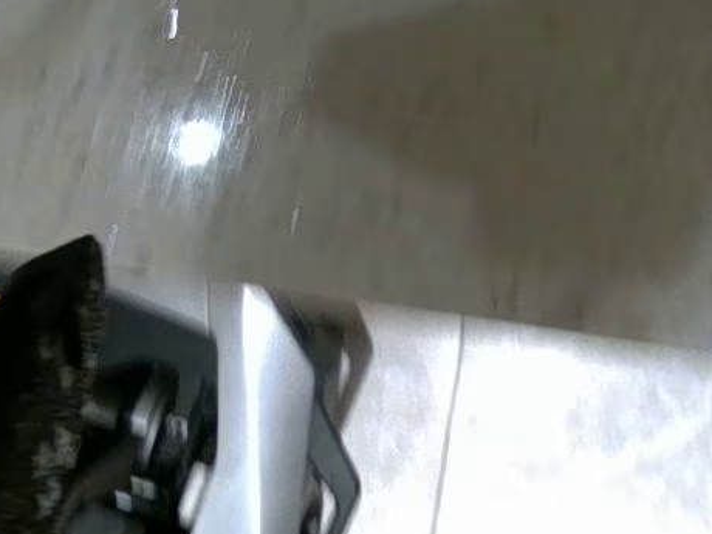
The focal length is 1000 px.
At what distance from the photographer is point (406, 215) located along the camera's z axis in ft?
0.602

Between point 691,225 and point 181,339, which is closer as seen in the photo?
point 691,225

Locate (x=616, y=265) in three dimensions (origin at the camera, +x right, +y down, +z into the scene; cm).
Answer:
(4.7, 0.0, 18.1)

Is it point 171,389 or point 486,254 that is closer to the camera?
point 486,254

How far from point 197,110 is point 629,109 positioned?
76 millimetres

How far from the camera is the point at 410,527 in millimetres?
1238

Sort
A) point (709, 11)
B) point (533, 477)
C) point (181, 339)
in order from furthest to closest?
point (533, 477) > point (181, 339) > point (709, 11)

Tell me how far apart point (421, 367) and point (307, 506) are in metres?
0.242

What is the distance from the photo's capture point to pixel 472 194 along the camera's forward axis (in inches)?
7.11

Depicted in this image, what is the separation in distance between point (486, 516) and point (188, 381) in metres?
0.449

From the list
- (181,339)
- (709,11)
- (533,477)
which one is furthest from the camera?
(533,477)

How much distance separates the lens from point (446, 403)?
1186mm

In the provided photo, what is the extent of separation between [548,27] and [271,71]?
0.048 m

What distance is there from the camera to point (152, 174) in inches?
7.38

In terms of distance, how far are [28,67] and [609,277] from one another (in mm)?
113

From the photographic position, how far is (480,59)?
0.565ft

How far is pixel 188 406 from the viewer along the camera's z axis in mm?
998

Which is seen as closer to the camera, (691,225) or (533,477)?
(691,225)

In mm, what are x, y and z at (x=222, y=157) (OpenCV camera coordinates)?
(-25, -20, 184)

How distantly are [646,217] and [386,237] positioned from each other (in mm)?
46

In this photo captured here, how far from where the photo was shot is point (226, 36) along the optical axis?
17.7 centimetres

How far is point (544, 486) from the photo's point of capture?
1199mm

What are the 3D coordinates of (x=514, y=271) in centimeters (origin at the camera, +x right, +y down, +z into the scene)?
(2.9, 0.1, 18.4)
